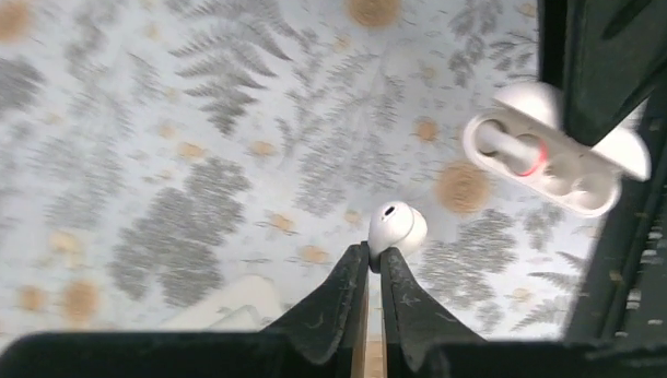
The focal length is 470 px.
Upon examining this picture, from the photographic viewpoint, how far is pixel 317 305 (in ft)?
0.311

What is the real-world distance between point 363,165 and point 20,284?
28.4 cm

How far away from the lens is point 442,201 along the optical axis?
1.179 ft

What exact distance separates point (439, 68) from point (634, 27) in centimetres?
24.5

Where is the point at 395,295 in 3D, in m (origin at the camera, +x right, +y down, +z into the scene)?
(0.013, 0.023, 0.099)

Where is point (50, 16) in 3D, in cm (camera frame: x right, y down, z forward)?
(-24.1, -14.8, 42.9)

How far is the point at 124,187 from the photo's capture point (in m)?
0.393

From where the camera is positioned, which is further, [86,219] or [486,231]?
[86,219]

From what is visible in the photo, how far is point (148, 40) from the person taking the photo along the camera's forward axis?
0.414m

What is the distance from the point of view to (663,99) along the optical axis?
1.160 feet

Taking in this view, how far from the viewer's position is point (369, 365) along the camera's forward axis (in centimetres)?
34.4

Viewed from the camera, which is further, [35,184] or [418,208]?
[35,184]

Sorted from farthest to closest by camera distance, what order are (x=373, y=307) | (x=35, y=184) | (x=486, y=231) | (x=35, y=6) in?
(x=35, y=6) → (x=35, y=184) → (x=486, y=231) → (x=373, y=307)

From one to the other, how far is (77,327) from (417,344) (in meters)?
0.378

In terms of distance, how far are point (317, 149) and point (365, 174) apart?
0.143 ft

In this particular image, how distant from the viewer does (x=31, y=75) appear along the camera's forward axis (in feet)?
1.381

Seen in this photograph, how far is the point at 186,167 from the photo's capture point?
0.389 meters

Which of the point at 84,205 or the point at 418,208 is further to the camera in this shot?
the point at 84,205

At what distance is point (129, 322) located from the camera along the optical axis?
1.221 ft

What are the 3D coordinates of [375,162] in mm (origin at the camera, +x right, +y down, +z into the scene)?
(34, -21, 371)

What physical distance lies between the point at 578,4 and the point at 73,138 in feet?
1.287

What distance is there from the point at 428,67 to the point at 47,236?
333 mm

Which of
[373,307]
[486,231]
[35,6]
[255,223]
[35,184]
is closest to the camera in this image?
[373,307]
